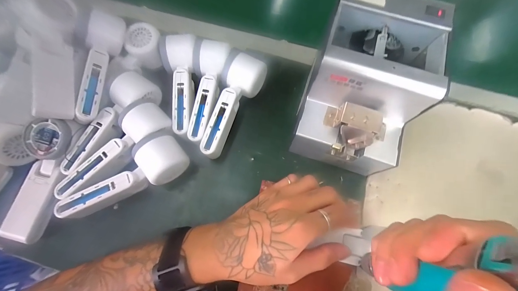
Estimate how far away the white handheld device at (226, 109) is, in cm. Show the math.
Edges: (258, 59), (200, 151)
Actual size ≈ 16.3 cm
Size in the image = √((258 - 200)² + (151 - 59)²) = 109 px
Focal length ≈ 220 px
Depth = focal length × actual size / size in the image = 220 × 16.3 / 109 = 32.9 cm
